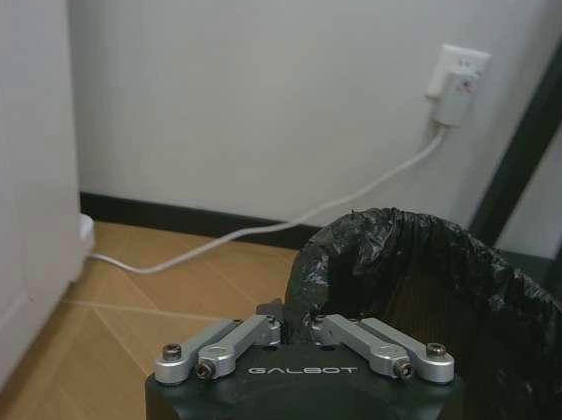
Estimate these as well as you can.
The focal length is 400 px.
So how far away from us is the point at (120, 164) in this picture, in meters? 0.739m
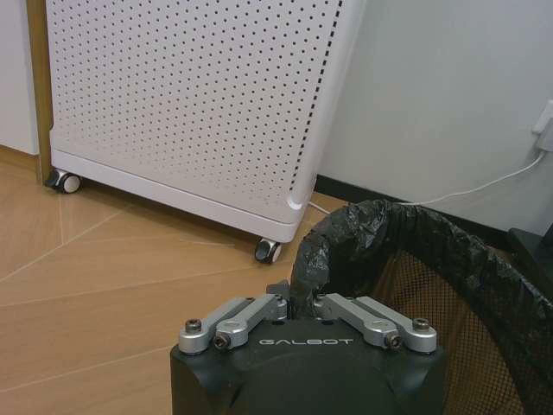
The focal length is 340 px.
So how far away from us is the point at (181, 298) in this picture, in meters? 0.565m
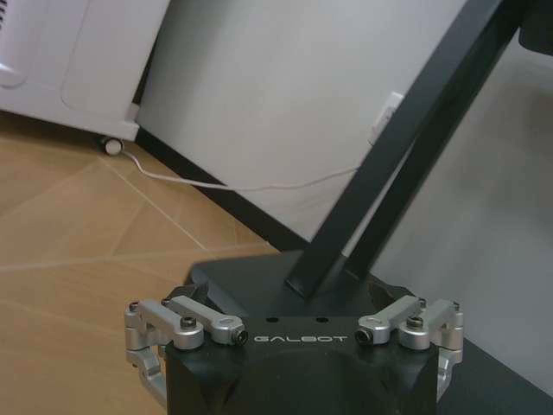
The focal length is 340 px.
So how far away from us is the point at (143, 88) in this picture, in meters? 1.128m
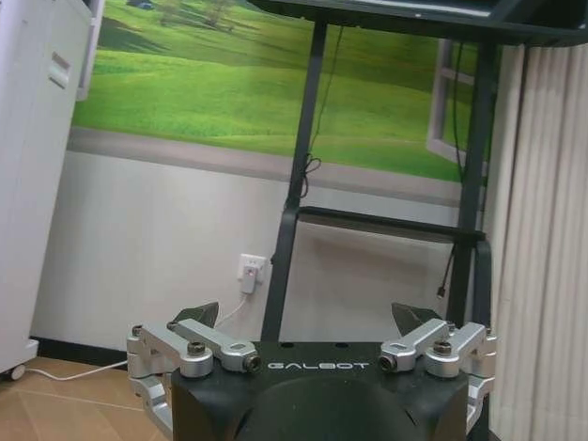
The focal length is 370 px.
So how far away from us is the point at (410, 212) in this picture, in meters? 1.227m
